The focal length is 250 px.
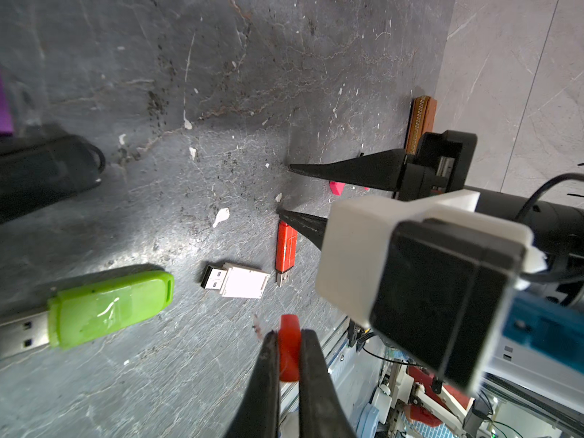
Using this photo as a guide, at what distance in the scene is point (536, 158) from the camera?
0.55 meters

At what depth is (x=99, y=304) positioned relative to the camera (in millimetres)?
94

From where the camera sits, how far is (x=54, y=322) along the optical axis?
85 millimetres

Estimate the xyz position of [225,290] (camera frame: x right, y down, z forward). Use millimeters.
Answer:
(-41, 40, 150)

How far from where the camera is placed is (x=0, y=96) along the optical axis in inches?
2.45

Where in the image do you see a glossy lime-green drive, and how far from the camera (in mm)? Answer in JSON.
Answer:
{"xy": [111, 307], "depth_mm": 98}

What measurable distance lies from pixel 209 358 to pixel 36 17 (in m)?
0.17

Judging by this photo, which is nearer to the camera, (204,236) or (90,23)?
(90,23)

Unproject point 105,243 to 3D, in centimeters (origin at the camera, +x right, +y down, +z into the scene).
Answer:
(-7.5, 0.9, 9.8)

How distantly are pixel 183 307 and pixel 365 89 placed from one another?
0.26 meters

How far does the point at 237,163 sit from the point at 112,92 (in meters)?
0.07

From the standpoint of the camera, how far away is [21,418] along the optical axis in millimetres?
91

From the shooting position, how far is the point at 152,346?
0.13 metres

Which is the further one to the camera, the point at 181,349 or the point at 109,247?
the point at 181,349

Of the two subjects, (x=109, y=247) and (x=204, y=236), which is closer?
(x=109, y=247)

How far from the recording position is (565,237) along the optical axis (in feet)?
0.39

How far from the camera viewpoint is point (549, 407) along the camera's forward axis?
0.56 m

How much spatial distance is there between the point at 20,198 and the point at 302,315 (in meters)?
0.24
